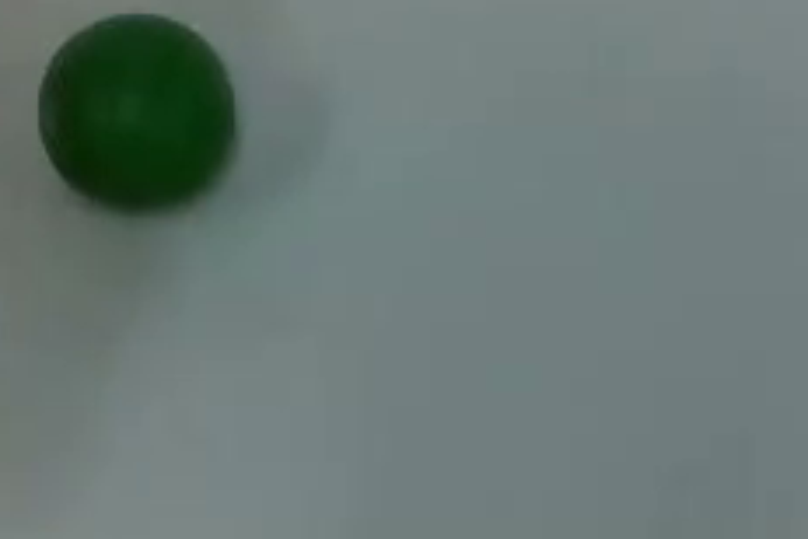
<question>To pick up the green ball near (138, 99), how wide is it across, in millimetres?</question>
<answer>43 mm</answer>
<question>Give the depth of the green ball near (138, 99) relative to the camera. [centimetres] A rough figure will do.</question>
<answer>47 cm</answer>
